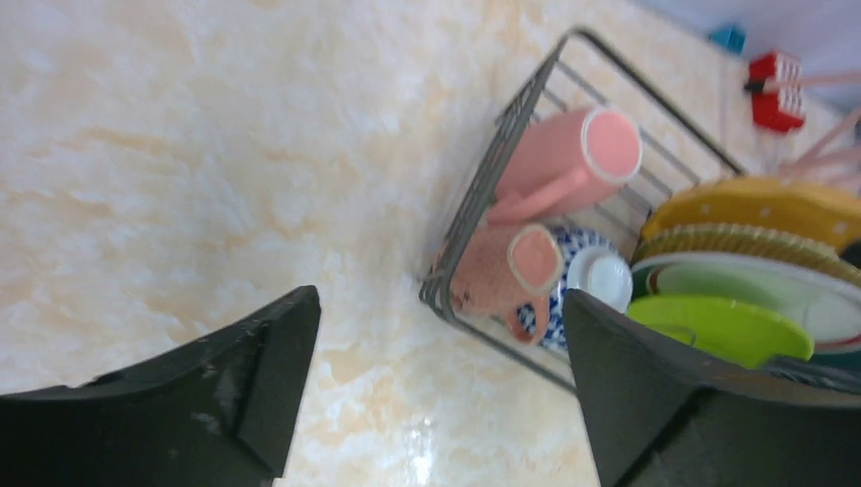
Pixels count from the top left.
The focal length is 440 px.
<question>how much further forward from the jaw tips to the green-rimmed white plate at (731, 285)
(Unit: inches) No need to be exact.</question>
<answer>5 inches</answer>
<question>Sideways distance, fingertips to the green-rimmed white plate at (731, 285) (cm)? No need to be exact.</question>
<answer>23 centimeters to the right</answer>
